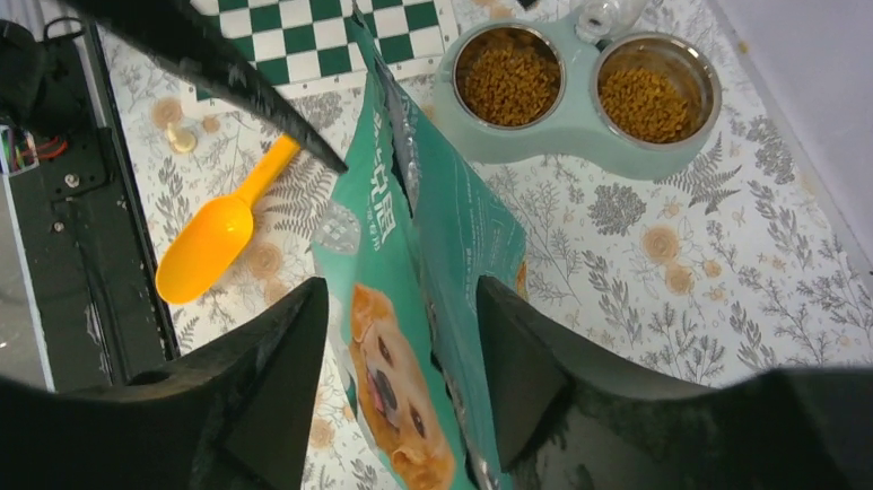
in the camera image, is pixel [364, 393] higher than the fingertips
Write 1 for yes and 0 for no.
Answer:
0.
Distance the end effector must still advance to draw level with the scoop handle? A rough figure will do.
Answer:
That'd be 0.27 metres.
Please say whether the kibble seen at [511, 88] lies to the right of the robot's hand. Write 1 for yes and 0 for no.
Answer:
1
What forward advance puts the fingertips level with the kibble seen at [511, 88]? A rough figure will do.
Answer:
The kibble seen at [511, 88]: 0.37 metres.
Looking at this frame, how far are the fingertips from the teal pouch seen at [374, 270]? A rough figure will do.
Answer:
Around 0.09 metres to the teal pouch.
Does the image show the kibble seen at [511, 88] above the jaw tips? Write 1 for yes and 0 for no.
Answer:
1.
